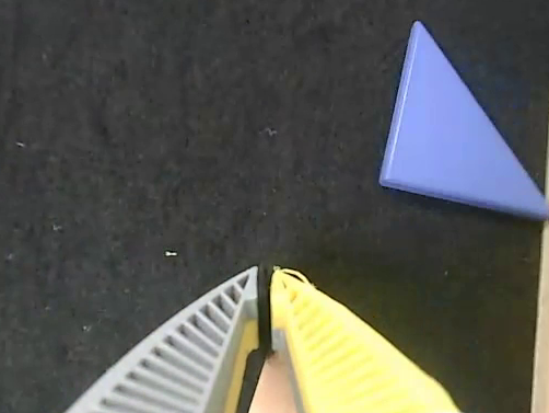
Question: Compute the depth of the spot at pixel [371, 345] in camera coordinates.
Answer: About 9.9 centimetres.

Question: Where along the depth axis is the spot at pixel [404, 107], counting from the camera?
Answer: The depth is 14.0 centimetres.

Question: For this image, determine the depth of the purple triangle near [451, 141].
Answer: The depth is 13.7 centimetres.

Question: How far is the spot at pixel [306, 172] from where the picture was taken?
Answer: Somewhere near 14.4 centimetres.

